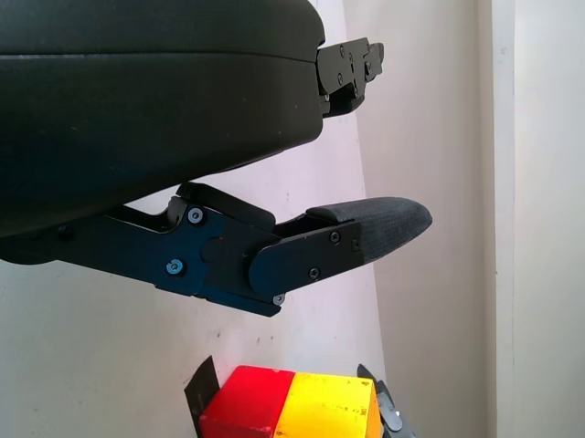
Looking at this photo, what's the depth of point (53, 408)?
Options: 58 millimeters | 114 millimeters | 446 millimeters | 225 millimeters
114 millimeters
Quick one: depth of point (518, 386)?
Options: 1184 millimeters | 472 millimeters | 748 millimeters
472 millimeters
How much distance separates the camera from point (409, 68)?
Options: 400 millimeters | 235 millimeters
400 millimeters
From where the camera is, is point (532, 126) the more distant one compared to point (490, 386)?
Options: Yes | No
No
